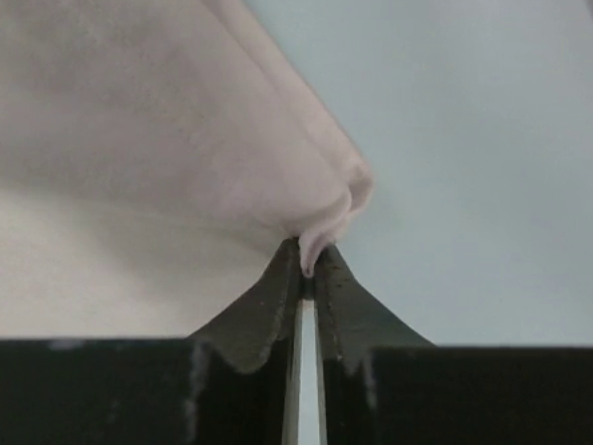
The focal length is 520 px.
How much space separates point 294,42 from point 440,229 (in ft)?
0.220

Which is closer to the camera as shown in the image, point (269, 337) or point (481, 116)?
point (269, 337)

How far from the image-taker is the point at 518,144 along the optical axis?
137mm

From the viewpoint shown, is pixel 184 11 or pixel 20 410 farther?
pixel 184 11

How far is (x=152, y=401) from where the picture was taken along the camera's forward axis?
0.111 feet

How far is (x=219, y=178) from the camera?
0.133 metres

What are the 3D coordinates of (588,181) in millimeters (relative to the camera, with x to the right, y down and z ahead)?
(83, -12, 144)

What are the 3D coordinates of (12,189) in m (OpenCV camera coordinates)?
(-0.072, -0.009, 0.133)

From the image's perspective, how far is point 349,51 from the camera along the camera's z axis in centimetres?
12.2

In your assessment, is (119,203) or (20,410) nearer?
(20,410)

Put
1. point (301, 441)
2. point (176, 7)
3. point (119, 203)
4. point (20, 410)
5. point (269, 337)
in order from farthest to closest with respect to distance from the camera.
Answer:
point (301, 441) → point (119, 203) → point (176, 7) → point (269, 337) → point (20, 410)

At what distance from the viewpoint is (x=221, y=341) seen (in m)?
0.079

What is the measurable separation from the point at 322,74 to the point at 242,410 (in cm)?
9.3

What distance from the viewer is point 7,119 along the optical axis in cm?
12.5

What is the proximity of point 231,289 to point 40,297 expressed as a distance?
0.054m

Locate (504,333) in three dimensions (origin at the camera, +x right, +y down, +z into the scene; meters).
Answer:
(0.068, 0.036, 0.171)

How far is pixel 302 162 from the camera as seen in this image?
13.3cm

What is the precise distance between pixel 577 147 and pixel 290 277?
8.8 centimetres

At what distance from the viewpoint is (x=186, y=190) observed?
0.442 ft

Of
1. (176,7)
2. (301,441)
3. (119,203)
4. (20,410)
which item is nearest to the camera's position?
(20,410)

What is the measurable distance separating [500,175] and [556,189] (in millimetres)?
18

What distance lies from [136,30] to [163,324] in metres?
0.083

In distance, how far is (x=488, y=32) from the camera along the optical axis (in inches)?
4.80
